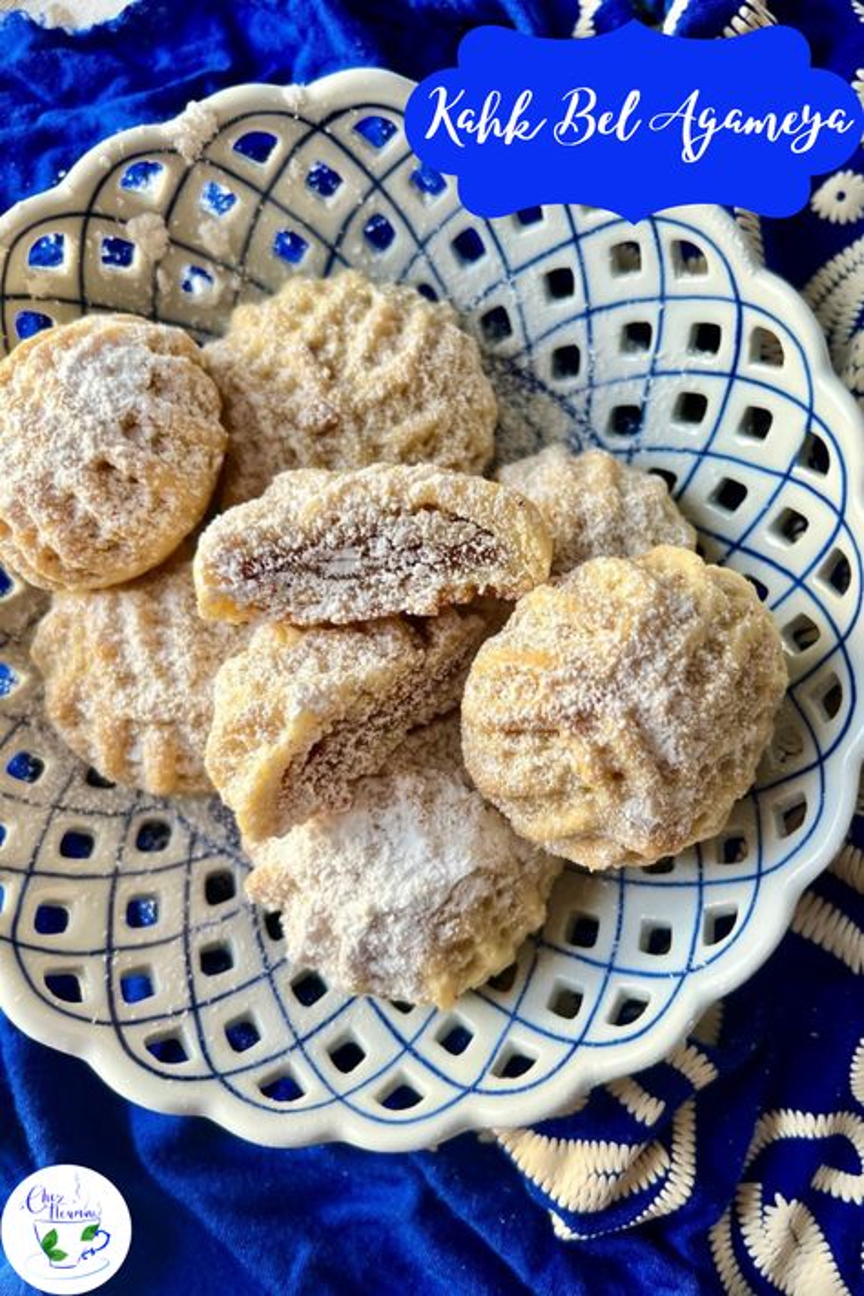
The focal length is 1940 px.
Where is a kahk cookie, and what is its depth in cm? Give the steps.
Location: (370, 545)
Edges: (195, 564), (545, 531)
Apparent size = √((545 - 195)² + (564 - 531)²) = 352 px
Actual size ≈ 5.1 cm
Depth = focal length × actual size / apparent size = 1940 × 5.1 / 352 = 28.1 cm
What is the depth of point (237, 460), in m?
0.31
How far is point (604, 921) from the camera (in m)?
0.31
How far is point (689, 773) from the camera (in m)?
0.28
